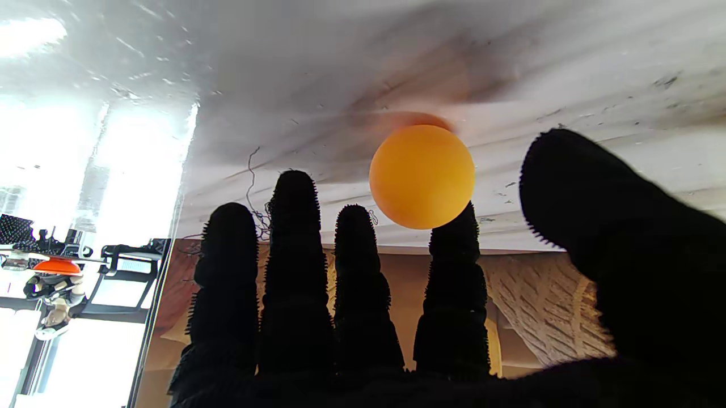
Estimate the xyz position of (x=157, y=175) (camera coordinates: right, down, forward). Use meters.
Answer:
(-0.125, -0.017, 0.189)

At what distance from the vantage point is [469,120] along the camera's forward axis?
115mm

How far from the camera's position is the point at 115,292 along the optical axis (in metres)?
3.045

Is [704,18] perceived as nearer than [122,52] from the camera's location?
Yes

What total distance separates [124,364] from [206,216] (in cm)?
376.8

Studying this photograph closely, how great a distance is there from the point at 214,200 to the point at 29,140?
104 millimetres

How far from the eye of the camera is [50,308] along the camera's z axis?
107.31 inches

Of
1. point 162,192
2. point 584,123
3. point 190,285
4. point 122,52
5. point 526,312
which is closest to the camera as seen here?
point 122,52

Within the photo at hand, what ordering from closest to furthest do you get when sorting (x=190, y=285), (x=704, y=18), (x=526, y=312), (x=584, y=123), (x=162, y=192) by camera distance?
(x=704, y=18) < (x=584, y=123) < (x=162, y=192) < (x=526, y=312) < (x=190, y=285)

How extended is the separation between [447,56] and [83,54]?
0.109m

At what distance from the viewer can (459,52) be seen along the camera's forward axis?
0.279ft

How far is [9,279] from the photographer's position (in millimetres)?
2753

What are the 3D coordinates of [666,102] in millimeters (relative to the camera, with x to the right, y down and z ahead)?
(99, -33, 99)

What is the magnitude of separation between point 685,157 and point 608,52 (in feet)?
0.301

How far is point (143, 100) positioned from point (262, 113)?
43 mm

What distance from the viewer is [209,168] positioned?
0.568ft

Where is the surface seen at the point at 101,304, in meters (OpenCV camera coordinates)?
(-2.526, 0.977, 2.985)

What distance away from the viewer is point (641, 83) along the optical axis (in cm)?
9.1

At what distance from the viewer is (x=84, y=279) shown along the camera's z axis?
2.756 meters

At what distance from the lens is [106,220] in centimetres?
32.3

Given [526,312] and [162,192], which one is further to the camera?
[526,312]

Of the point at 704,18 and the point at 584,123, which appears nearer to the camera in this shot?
the point at 704,18

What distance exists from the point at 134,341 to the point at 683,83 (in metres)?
4.034
